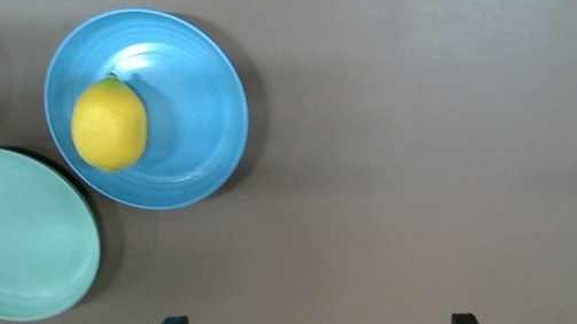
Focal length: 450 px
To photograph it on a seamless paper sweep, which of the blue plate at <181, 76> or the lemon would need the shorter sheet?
the lemon
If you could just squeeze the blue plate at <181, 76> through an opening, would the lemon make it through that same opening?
yes
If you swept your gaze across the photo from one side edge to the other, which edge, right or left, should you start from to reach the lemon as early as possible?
left
